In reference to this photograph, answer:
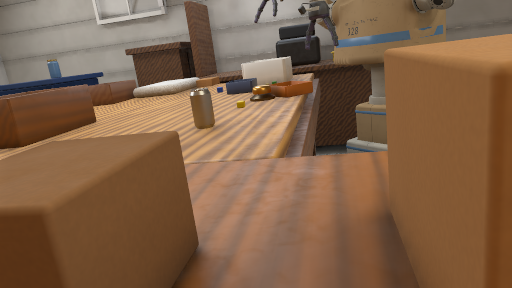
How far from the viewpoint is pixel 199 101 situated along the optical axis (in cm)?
116.5

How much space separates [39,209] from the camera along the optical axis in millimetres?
191

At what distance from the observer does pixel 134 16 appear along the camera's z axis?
4566mm

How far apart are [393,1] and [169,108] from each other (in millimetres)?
1149

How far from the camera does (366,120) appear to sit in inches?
61.39

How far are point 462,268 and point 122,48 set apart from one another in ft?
16.954

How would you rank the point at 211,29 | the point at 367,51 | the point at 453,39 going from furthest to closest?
the point at 211,29 → the point at 453,39 → the point at 367,51

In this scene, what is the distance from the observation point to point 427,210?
0.232m

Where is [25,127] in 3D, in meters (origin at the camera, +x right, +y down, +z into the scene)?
(-0.844, -0.060, 1.315)

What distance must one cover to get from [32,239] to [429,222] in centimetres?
23.5

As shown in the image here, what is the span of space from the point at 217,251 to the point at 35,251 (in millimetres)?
201

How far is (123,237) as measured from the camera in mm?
253

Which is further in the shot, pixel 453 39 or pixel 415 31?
pixel 453 39

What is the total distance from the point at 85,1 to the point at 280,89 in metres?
4.155

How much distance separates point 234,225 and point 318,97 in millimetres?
2069

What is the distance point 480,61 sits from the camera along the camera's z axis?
0.458 ft

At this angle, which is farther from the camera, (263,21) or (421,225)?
(263,21)

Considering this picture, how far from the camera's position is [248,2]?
4336 millimetres

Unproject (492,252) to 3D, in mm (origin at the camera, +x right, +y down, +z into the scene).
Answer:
(93, 43, 141)

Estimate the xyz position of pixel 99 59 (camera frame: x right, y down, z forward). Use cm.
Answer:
(-213.6, -115.3, 490.0)

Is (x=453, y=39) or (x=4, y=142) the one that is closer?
(x=4, y=142)

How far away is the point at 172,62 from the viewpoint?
419.7 centimetres

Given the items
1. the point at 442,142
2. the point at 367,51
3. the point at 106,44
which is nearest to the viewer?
the point at 442,142
